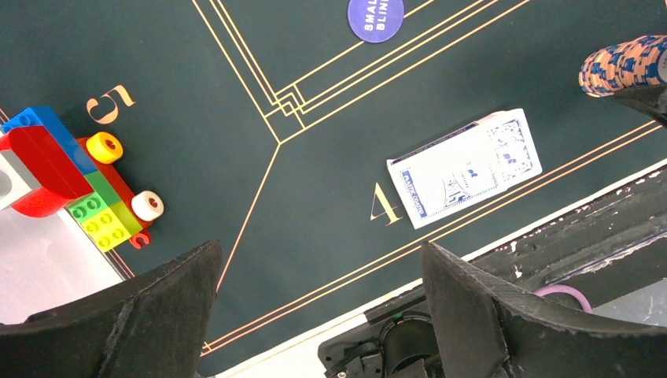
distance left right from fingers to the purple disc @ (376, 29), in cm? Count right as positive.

4.1

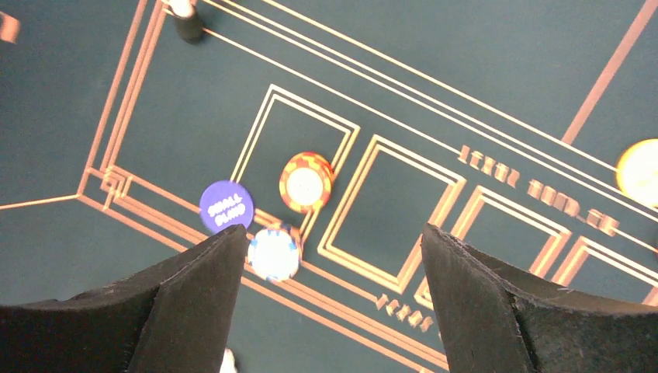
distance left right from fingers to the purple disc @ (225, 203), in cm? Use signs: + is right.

-9.0

